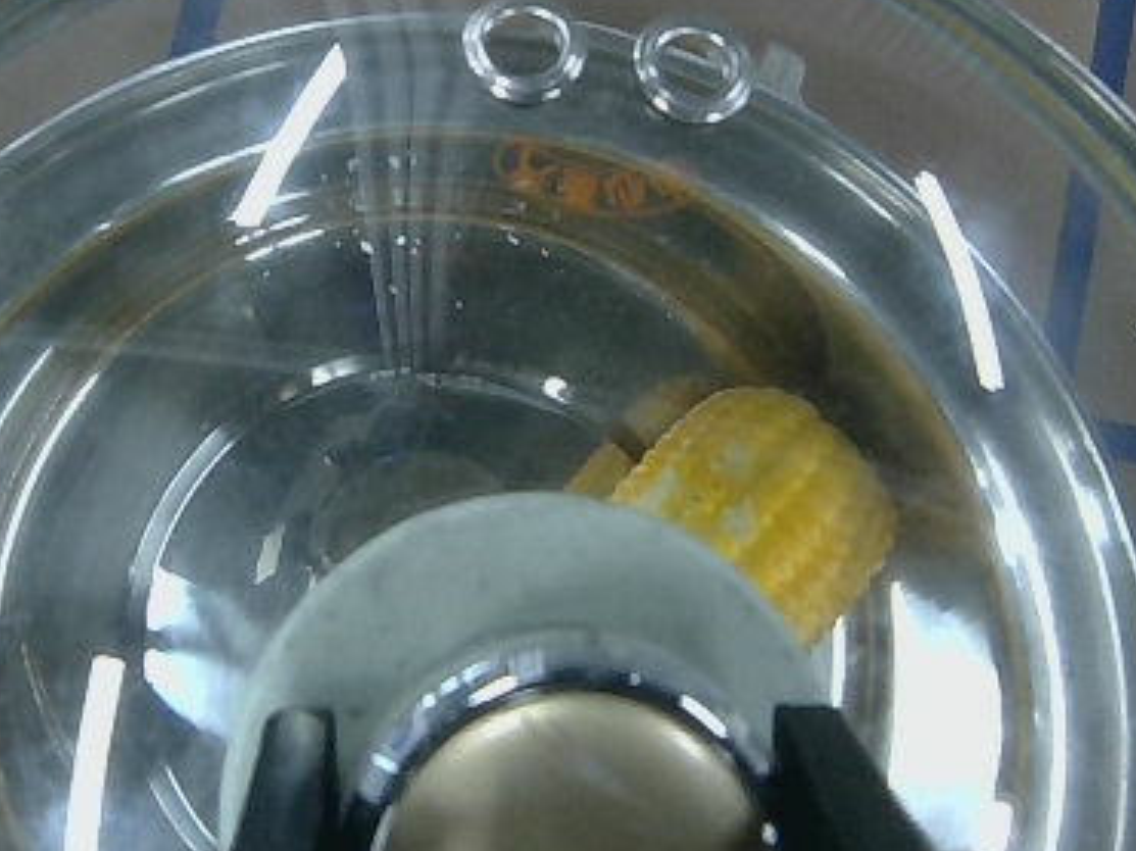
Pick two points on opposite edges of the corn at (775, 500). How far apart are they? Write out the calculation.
Physical size ≈ 3.9 cm
Endpoints: (674, 426), (873, 573)
Size in pixels = √((873 - 674)² + (573 - 426)²) = 247 px
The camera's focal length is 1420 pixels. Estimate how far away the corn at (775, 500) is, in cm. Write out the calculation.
Depth = focal length · physical size / size in pixels = 1420 · 3.9 / 247 = 22.4 cm
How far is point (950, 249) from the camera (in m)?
0.205
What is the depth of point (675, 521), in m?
0.234
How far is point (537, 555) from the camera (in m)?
0.151
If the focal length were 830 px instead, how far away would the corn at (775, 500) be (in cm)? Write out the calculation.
Depth = focal length · physical size / size in pixels = 830 · 3.9 / 247 = 13.1 cm
